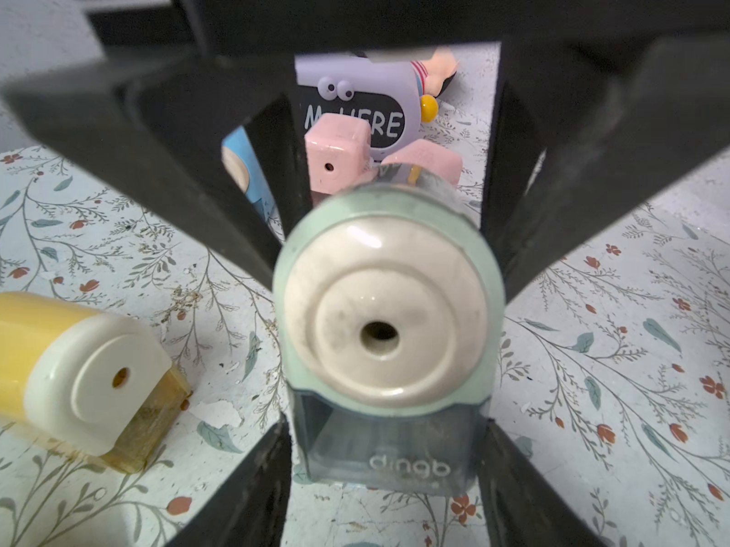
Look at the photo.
Prompt: Depth reading at the point at 577,344? Measure in inches. Return JSON.
Response: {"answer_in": 9.5}

Prompt: From the camera, how far is the point at 274,188? Measure in inches. Return JSON.
Response: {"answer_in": 4.0}

Prompt: Pick the farther one: the point at 656,460 or the point at 290,306. Return JSON.
Response: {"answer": "point at 656,460"}

